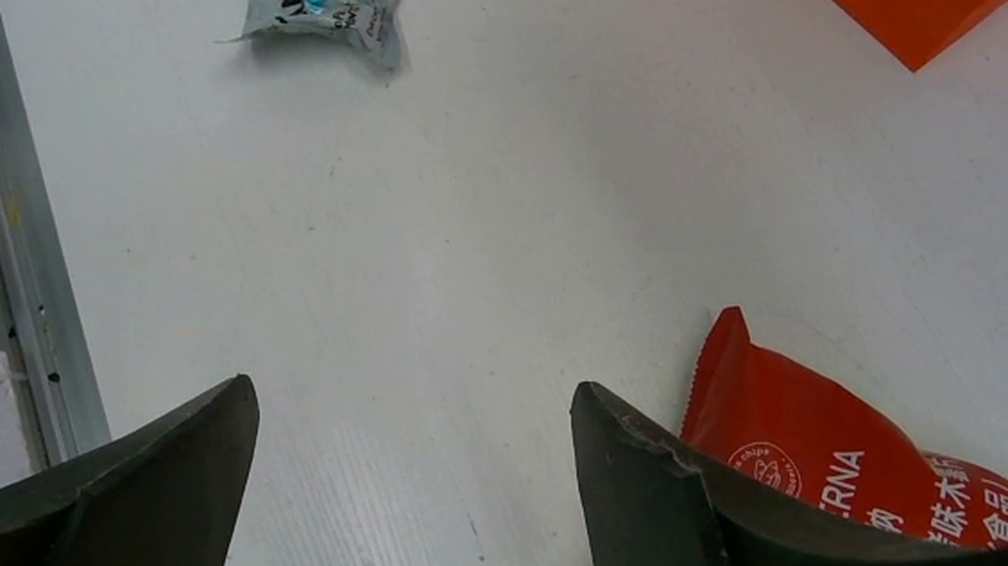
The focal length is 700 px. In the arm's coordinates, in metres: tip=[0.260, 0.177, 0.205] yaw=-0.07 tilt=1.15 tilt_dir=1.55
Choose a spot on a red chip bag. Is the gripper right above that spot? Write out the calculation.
Red chip bag: at (767, 416)
Spot straight below the gripper: (471, 460)
Offset right in the picture ≈ 0.116 m
Offset up in the picture ≈ 0.011 m
Picture right, in the arm's axes = (cos(yaw), sin(yaw)) = (cos(-0.07), sin(-0.07)) = (0.998, -0.070)
Picture up, in the arm's axes = (-sin(yaw), cos(yaw)) = (0.070, 0.998)
Move = offset right * picture right + offset up * picture up = 0.116 * (0.998, -0.070) + 0.011 * (0.070, 0.998) = (0.117, 0.003) m
New position = tip + move = (0.260, 0.177) + (0.117, 0.003) = (0.377, 0.180) m
Length of the move = sqrt(0.117^2 + 0.003^2) = 0.117 m
Lined up (within 0.02 m)? 0.117 >= 0.02, so no
